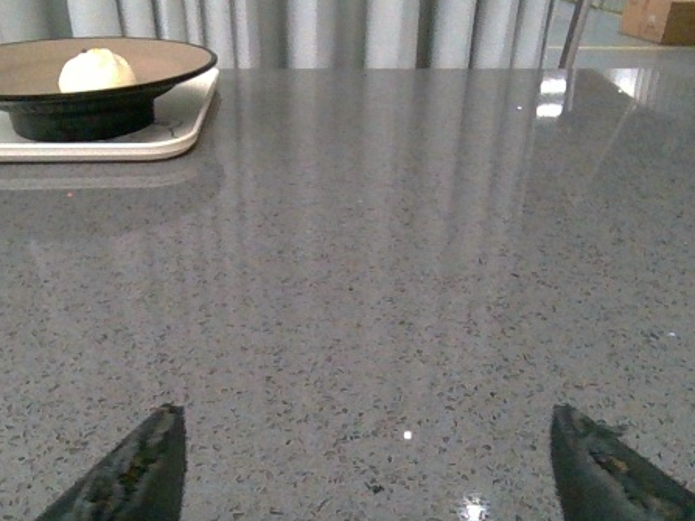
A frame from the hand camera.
the surface at (325, 498) depth value (centimeters): 18
closest between the surface at (608, 255) and the surface at (549, 406): surface at (549, 406)
the surface at (353, 386) distance from lens (centimeters): 23
the surface at (325, 498) to the surface at (549, 406) dist (centimeters): 9
